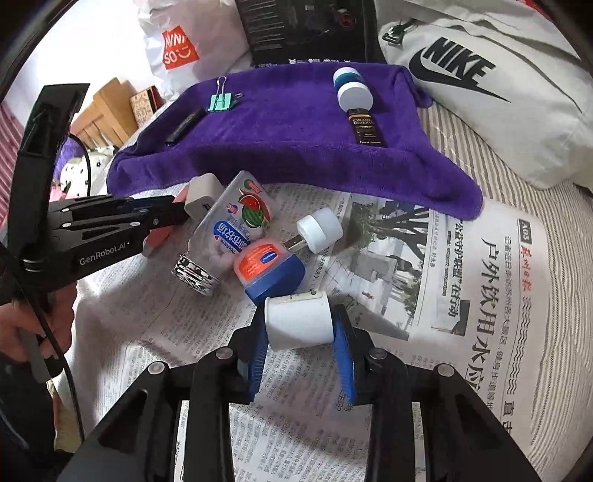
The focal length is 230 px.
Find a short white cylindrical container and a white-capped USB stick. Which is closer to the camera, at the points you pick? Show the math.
Short white cylindrical container: pixel (299, 322), depth ≈ 10.2 cm
White-capped USB stick: pixel (315, 230), depth ≈ 12.9 cm
Comparison: 10.2 < 12.9
Answer: short white cylindrical container
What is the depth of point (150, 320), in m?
0.14
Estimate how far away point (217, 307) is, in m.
0.14
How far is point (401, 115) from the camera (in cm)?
16.4
